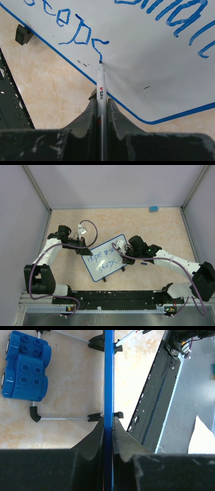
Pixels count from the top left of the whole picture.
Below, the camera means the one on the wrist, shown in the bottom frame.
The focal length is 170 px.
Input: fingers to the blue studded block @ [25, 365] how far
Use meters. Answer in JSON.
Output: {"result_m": 0.144}
